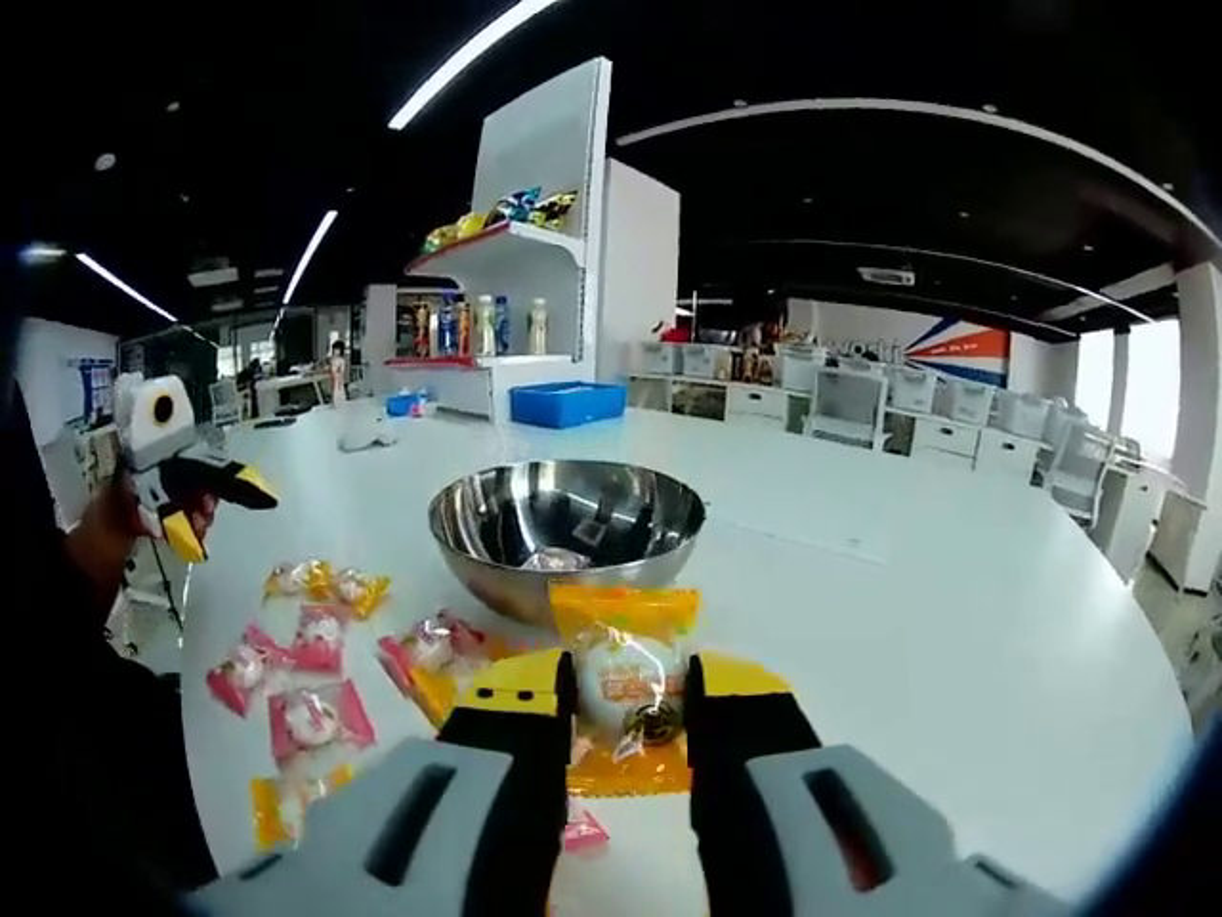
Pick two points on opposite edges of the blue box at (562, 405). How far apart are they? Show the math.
Real size ≈ 31.2 cm
Edge pixels: (510, 405), (625, 405)
Size in the image = 625 − 510 = 115 px
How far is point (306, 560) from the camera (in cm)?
31.5
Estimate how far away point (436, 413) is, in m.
1.129
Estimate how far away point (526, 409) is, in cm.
99.2
